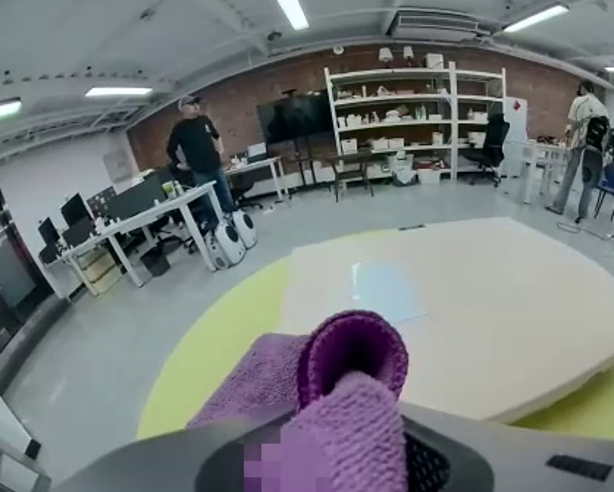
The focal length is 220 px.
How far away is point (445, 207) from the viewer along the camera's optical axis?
7.197 ft

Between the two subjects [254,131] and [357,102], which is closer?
[357,102]

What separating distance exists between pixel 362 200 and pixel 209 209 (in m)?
1.875

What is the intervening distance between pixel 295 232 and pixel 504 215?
7.384 feet

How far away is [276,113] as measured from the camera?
3380 mm

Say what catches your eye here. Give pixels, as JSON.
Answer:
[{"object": "board", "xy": [498, 307]}, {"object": "cloth", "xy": [350, 410]}]

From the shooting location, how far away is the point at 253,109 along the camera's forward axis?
3654 millimetres

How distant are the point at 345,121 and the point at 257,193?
2.010m

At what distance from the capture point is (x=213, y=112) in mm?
3723

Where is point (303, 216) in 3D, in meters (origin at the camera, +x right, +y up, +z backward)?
(-0.048, 0.366, -2.780)

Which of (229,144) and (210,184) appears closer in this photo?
(210,184)

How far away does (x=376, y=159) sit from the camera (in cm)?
353.6

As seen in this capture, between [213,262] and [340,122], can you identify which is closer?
[213,262]

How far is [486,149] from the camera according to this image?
2.576 metres

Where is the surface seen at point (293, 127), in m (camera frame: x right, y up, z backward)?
(-0.256, 1.896, -3.433)

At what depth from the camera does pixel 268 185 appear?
13.574ft

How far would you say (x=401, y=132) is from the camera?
130.79 inches

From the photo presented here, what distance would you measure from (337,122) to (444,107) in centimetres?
177.3
